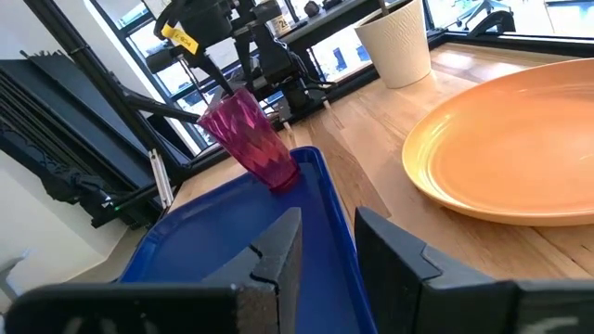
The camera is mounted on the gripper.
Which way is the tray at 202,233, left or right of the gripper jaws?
Hmm, left.

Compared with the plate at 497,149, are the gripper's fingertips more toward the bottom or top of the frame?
The gripper's fingertips are closer to the bottom edge than the plate at 497,149.

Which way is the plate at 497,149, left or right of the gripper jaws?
Hmm, right.

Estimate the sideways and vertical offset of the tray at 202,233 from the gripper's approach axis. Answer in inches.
Go 6.8 in to the left and 8.7 in down.

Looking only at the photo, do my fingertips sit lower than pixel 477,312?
No.

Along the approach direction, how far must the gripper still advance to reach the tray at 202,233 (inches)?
About 13.2 in, forward only.

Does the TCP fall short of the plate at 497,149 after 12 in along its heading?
No

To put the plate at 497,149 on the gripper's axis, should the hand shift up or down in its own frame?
The gripper should go down.

